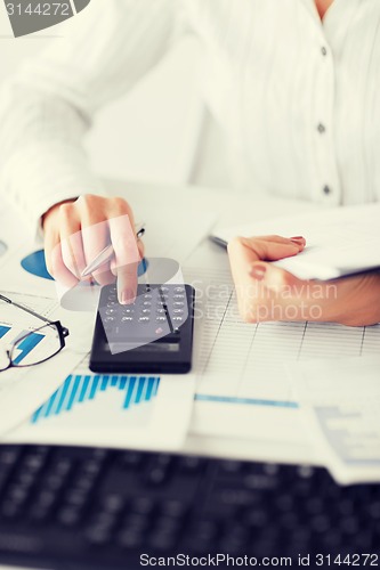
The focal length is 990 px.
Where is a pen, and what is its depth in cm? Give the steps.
Pixel: (106, 254)
Endpoints: (81, 275), (143, 226)
Apparent span = √((143 − 81)² + (275 − 226)²) = 79 px
Actual span ≈ 8.6 cm
Distance = focal length × actual span / apparent span = 990 × 8.6 / 79 = 107.8 cm
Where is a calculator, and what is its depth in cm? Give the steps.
Pixel: (145, 331)
Endpoints: (91, 349), (193, 314)
Apparent span = √((193 − 91)² + (349 − 314)²) = 108 px
Actual span ≈ 10.9 cm
Distance = focal length × actual span / apparent span = 990 × 10.9 / 108 = 99.9 cm
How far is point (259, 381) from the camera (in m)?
0.964
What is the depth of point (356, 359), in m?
0.992
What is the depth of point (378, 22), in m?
1.282
